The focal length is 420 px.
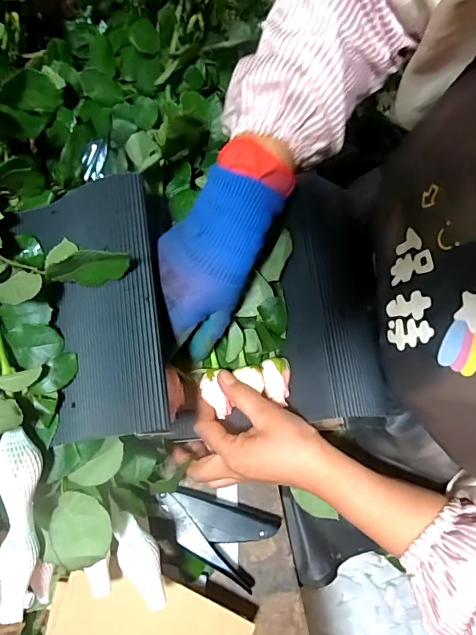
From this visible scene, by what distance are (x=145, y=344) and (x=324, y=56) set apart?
0.812 feet

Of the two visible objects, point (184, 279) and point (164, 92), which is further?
point (164, 92)

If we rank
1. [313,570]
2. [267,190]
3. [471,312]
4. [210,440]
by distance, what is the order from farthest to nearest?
[313,570], [210,440], [267,190], [471,312]

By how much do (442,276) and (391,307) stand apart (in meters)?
0.04

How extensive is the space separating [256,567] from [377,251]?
1.110ft

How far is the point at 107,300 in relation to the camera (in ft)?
1.07

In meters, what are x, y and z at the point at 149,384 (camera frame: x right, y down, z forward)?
(-0.067, 0.050, 0.305)

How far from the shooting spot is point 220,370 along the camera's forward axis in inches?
16.27

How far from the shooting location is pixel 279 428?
0.37 metres

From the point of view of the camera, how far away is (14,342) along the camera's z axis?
0.32m

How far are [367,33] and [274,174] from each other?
0.12 m

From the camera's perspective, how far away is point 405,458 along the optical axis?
406mm

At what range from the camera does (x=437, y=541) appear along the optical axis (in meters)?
0.32

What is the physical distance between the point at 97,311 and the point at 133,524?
18.3cm

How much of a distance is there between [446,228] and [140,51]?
0.42 meters

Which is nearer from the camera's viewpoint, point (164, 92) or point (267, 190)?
point (267, 190)

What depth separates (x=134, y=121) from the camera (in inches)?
19.58

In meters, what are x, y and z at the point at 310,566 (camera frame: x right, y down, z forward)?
(0.074, 0.264, 0.441)

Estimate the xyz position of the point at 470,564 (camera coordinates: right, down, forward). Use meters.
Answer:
(0.157, 0.171, 0.300)

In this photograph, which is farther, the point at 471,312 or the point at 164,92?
the point at 164,92

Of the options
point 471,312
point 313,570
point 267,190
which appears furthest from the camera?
point 313,570

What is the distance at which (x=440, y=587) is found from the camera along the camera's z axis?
30.6 cm

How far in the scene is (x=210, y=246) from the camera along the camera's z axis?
348mm
